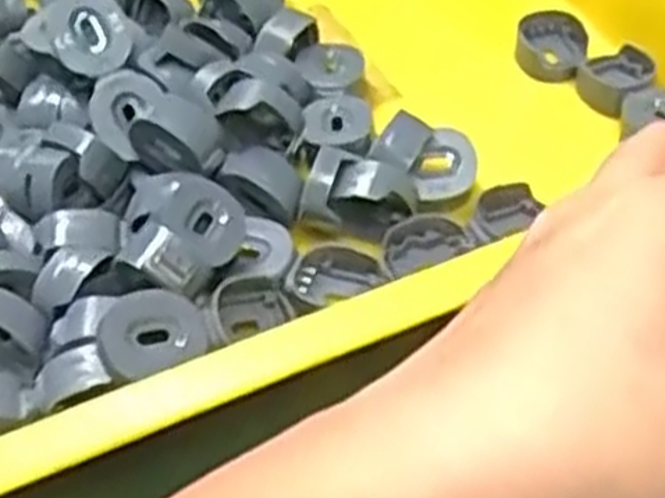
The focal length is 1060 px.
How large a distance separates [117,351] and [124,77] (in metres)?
0.10

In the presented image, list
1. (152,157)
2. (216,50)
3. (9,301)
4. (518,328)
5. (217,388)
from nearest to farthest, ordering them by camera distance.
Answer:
(518,328) → (217,388) → (9,301) → (152,157) → (216,50)

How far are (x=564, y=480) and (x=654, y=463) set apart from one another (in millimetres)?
19

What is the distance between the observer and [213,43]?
37.4cm

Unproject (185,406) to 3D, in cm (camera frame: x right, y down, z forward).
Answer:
(-3.6, 3.9, 26.3)

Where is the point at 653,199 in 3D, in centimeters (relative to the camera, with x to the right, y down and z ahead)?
(6.9, -1.1, 22.5)

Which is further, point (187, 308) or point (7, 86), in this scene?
point (7, 86)

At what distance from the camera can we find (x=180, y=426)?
0.27 metres

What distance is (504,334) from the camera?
219 millimetres

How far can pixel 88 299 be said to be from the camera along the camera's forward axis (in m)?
0.30

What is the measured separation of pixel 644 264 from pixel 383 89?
7.22 inches

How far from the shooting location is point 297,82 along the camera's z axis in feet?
1.18

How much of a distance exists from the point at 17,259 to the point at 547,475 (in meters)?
0.18

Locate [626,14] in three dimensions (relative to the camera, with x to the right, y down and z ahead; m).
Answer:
(0.108, -0.086, 0.379)

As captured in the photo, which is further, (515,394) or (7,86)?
(7,86)

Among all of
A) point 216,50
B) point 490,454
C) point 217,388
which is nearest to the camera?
point 490,454

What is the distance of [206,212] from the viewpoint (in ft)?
1.01

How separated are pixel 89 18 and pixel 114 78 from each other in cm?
2.1

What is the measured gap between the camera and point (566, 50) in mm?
386

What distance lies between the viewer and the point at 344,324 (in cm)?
27.3

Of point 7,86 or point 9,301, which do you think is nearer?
point 9,301

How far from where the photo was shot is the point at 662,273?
218 mm
